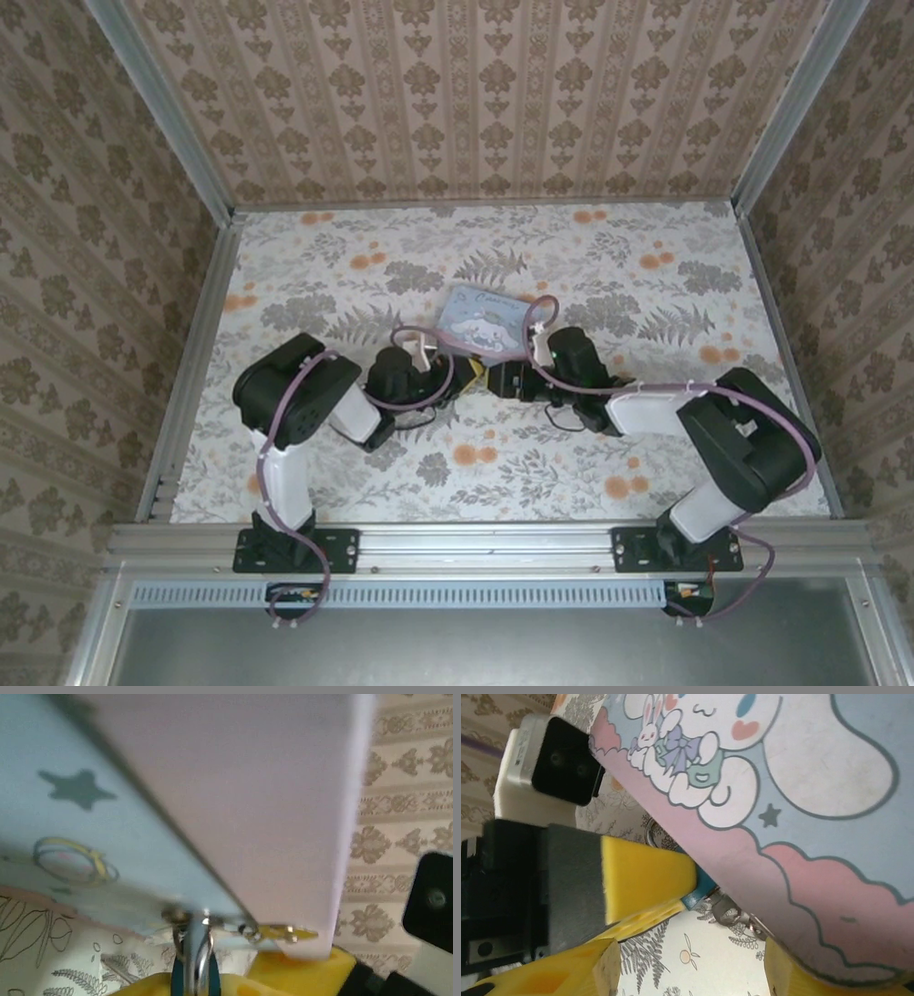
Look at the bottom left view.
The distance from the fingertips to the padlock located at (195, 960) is 19 mm.
